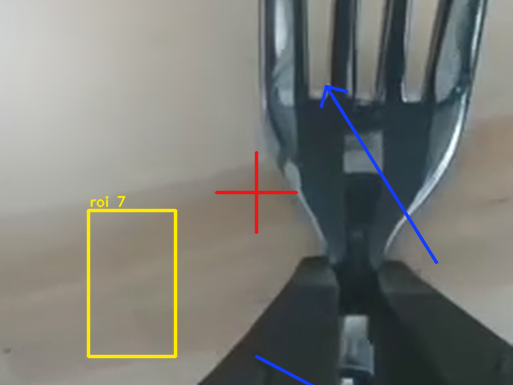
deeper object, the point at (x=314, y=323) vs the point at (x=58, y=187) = the point at (x=58, y=187)
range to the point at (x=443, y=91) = 0.089m
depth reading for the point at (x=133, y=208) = 0.108m
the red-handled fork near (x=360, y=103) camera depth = 0.091m
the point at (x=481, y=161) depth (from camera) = 0.097m
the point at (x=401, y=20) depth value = 0.087m
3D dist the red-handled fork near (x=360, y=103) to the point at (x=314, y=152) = 0.009m
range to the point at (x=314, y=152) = 0.093m
